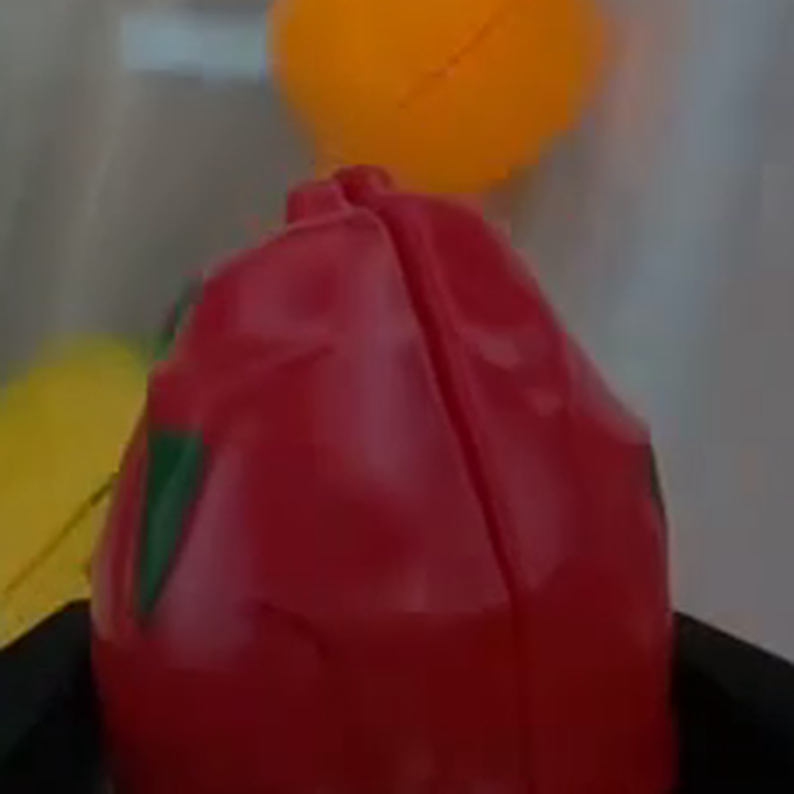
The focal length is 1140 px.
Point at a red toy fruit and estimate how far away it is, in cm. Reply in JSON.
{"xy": [386, 603], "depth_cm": 7.3}
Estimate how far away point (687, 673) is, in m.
0.090
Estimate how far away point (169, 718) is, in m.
0.081
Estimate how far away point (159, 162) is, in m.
0.228
